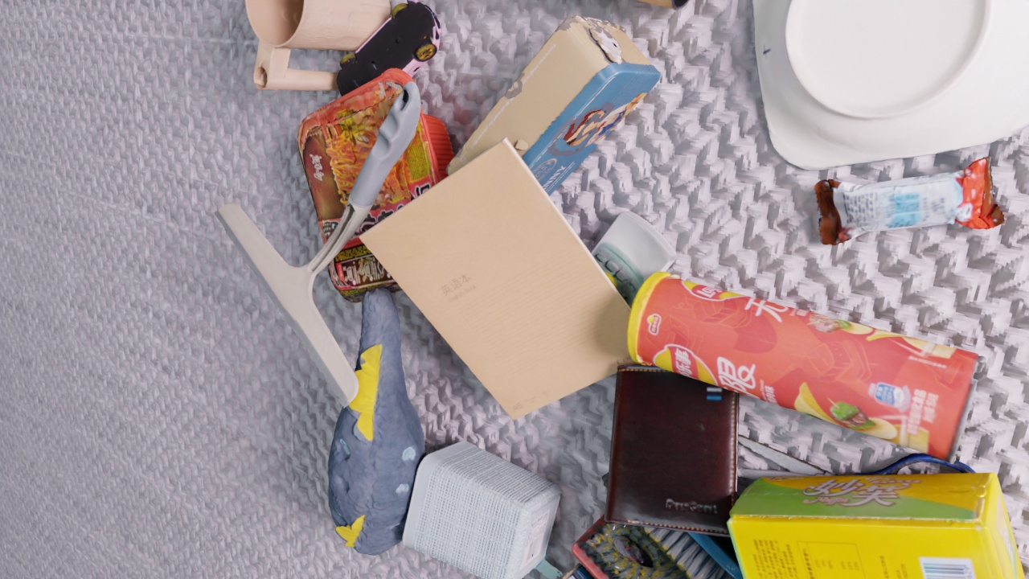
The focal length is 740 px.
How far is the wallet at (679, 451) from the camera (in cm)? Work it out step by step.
Edges: (672, 372), (672, 529)
True size: about 11.9 cm
Apparent size = 529 - 372 = 157 px
Distance = focal length * true size / apparent size = 740 * 11.9 / 157 = 56.1 cm
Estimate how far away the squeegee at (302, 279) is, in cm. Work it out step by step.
Edges: (221, 221), (419, 89)
True size: about 20.4 cm
Apparent size = sqrt((419 - 221)^2 + (221 - 89)^2) = 238 px
Distance = focal length * true size / apparent size = 740 * 20.4 / 238 = 63.4 cm
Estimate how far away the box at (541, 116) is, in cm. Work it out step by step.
Edges: (592, 18), (448, 174)
True size: about 16.4 cm
Apparent size = sqrt((592 - 448)^2 + (174 - 18)^2) = 212 px
Distance = focal length * true size / apparent size = 740 * 16.4 / 212 = 57.2 cm
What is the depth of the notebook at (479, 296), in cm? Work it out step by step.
Edges: (434, 185), (583, 389)
True size: about 20.1 cm
Apparent size = sqrt((583 - 434)^2 + (389 - 185)^2) = 253 px
Distance = focal length * true size / apparent size = 740 * 20.1 / 253 = 58.8 cm
